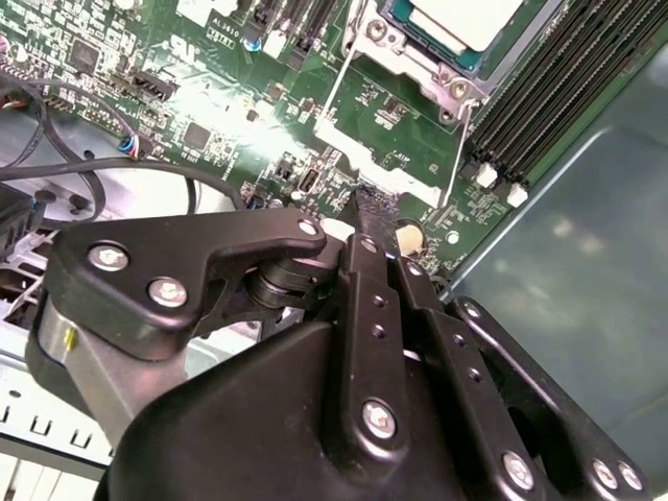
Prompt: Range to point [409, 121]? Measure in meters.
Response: About 0.202 meters

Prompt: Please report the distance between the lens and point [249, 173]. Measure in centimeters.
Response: About 21.7 centimeters

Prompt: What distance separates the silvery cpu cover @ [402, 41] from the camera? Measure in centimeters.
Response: About 18.0 centimeters

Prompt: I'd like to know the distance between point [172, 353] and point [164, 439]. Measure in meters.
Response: About 0.021 meters

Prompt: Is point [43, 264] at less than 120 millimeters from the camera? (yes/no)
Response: No

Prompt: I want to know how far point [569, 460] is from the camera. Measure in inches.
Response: About 3.2 inches

